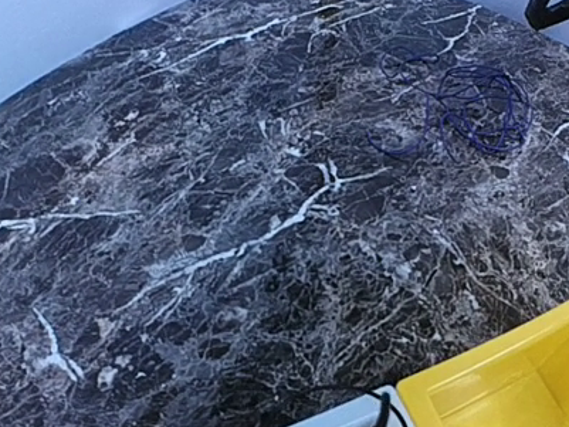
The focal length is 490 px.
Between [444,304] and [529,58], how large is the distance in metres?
0.354

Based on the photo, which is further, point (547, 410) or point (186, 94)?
point (186, 94)

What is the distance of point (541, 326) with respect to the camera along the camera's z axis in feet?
0.650

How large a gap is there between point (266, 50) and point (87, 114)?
19.6 cm

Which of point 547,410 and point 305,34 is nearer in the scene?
point 547,410

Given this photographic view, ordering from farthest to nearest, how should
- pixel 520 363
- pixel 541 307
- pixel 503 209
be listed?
pixel 503 209 → pixel 541 307 → pixel 520 363

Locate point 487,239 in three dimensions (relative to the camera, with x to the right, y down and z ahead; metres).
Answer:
(0.145, 0.017, 0.327)

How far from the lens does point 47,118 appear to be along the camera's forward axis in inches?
17.83

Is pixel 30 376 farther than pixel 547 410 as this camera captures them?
Yes

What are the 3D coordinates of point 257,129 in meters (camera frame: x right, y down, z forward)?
(-0.023, -0.072, 0.414)

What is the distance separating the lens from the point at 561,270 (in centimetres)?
30.6

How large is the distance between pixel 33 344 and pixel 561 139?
464 millimetres

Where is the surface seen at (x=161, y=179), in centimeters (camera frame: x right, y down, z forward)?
(-9.8, -2.8, 38.1)

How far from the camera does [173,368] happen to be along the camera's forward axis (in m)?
0.277

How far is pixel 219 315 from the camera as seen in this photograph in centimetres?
29.9

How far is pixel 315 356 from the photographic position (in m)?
0.278

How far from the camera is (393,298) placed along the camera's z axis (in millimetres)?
300

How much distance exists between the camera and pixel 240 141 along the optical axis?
0.406 meters

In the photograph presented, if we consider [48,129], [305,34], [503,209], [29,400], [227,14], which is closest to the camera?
[29,400]

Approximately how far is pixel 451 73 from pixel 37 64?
477mm

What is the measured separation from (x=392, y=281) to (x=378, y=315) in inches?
1.07

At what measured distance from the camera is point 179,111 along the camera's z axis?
438 mm

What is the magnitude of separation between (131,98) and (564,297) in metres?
0.417
